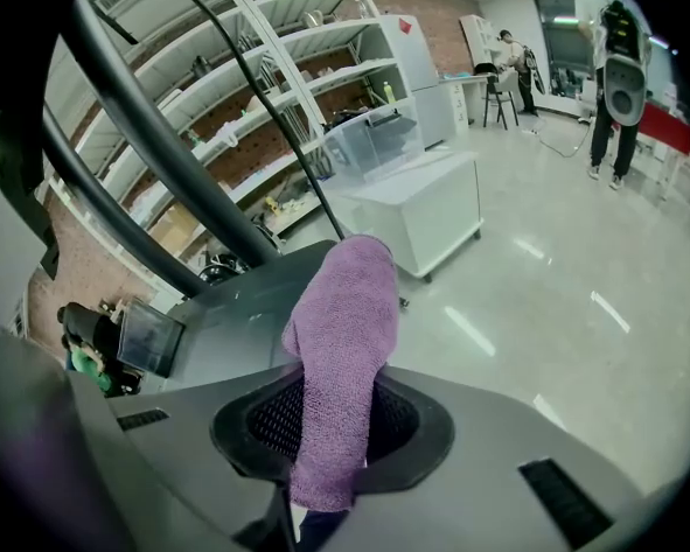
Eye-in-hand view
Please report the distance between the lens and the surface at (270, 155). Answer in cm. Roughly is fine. Around 157 centimetres.
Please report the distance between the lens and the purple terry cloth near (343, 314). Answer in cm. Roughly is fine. Around 9 centimetres.
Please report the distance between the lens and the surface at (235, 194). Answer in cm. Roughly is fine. Around 115 centimetres.
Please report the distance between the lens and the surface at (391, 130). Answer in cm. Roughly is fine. Around 66 centimetres.
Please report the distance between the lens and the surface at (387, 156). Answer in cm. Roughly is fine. Around 74 centimetres.
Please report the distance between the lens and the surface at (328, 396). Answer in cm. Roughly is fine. Around 7 centimetres.
